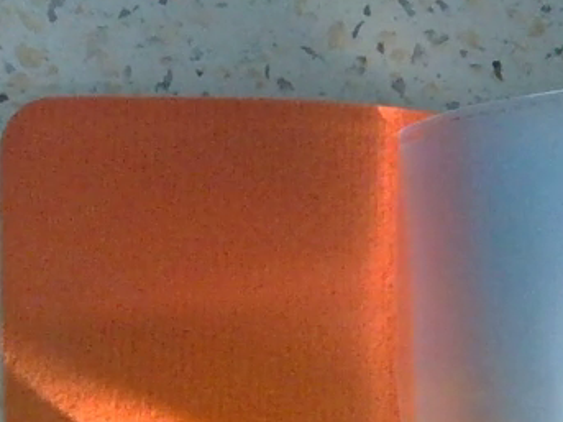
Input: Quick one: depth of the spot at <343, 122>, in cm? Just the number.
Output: 10.6
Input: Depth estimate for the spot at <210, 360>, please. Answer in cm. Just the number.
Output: 9.3
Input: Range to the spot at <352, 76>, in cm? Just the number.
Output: 11.3
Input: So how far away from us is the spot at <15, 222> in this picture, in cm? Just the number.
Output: 9.1
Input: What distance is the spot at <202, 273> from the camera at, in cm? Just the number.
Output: 9.5
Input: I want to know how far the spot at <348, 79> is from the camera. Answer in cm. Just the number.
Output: 11.3
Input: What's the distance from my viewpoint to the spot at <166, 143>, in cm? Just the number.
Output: 9.8
